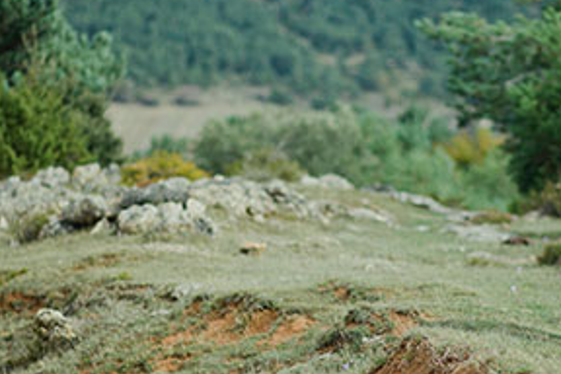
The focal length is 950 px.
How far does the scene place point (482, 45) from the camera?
47021 millimetres

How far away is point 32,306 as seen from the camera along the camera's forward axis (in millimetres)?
15831

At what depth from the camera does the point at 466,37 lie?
47.2 m

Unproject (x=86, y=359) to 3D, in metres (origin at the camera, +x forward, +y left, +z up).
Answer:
(12.40, 2.49, -2.23)

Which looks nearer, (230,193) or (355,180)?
(230,193)

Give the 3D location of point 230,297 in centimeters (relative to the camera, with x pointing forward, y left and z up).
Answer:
(1358, 70, -158)

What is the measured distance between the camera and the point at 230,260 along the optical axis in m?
18.0

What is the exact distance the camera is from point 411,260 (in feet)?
64.4

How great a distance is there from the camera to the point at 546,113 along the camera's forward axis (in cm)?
3511

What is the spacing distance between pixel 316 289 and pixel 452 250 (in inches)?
348

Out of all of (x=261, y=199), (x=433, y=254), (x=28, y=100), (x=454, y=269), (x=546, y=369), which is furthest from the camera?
(x=28, y=100)

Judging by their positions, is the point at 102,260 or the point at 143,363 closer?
the point at 143,363

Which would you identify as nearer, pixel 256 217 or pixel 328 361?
pixel 328 361

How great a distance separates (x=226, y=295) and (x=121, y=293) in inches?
82.3

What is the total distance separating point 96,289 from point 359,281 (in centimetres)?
436

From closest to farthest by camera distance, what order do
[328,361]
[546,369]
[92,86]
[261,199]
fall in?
[546,369], [328,361], [261,199], [92,86]

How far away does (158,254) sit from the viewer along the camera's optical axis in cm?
1800

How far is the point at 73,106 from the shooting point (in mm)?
37875

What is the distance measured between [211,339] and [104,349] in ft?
4.65

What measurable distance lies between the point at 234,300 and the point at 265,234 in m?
8.57

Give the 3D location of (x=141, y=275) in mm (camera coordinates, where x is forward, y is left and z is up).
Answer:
(15952, 2296, -1480)

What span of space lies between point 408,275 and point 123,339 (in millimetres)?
4792

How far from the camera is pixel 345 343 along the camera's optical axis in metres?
10.3
